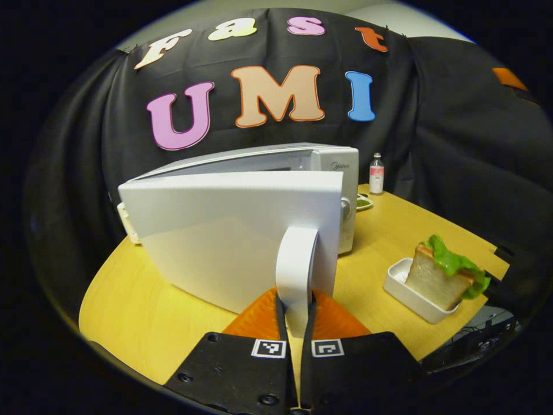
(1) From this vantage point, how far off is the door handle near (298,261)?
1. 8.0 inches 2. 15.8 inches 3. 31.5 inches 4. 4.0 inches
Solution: 4. 4.0 inches
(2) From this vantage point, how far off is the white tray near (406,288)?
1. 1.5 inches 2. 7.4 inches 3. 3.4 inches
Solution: 2. 7.4 inches
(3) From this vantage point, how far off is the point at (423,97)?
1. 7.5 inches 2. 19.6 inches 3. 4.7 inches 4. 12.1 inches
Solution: 2. 19.6 inches
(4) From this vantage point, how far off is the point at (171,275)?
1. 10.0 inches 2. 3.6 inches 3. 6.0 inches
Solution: 1. 10.0 inches
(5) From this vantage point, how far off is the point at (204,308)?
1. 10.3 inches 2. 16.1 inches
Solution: 1. 10.3 inches
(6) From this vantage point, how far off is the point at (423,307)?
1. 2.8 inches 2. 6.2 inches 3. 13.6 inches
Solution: 2. 6.2 inches
